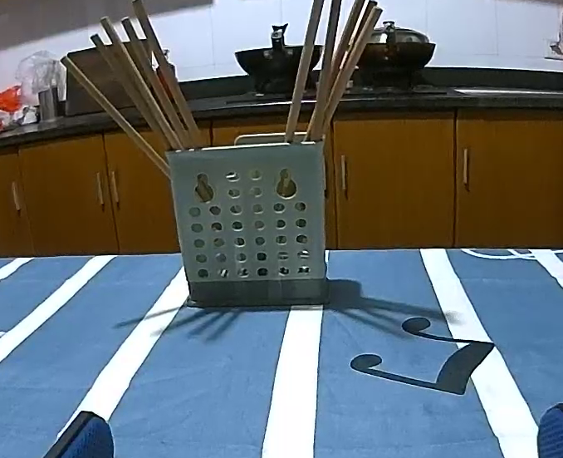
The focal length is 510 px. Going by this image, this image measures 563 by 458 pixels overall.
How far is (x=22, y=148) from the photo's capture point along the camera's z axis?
171.0cm

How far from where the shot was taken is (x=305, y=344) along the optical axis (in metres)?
0.387

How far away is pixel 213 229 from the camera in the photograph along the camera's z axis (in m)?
0.448

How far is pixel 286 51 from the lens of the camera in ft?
5.466

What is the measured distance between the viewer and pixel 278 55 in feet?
5.514

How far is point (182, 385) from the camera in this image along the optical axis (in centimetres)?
34.1

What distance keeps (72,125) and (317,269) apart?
5.064ft

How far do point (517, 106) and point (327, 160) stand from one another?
2.069 feet

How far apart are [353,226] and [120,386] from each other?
134.9 cm

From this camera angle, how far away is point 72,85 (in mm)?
2155

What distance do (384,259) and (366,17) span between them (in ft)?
0.911

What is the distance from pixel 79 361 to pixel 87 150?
4.737 feet

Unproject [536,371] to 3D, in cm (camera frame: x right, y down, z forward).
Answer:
(17.7, 9.8, 31.6)

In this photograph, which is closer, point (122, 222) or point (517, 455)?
point (517, 455)

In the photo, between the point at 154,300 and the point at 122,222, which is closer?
the point at 154,300

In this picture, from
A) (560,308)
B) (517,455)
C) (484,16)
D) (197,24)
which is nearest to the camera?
(517,455)

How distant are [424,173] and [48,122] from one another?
1.568 meters

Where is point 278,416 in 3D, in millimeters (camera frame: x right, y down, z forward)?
(-3, 114, 300)

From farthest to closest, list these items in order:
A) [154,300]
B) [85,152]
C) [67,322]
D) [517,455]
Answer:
[85,152]
[154,300]
[67,322]
[517,455]

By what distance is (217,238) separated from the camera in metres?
0.450

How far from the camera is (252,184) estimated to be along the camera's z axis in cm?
42.9

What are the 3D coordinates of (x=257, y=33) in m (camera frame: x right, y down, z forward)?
(-0.110, -0.823, 2.059)

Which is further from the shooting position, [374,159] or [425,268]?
[374,159]
